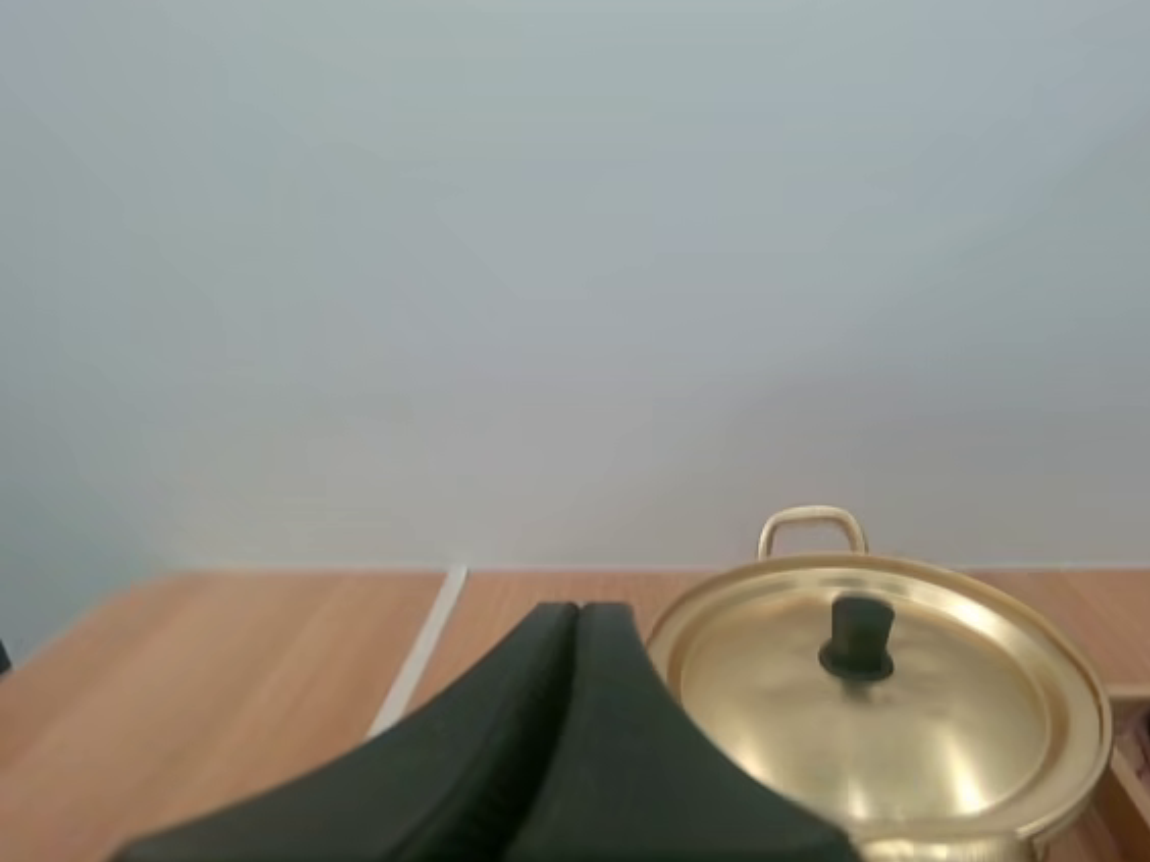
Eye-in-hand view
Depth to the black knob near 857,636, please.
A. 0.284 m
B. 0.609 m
A.
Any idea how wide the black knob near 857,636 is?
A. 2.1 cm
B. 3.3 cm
A.
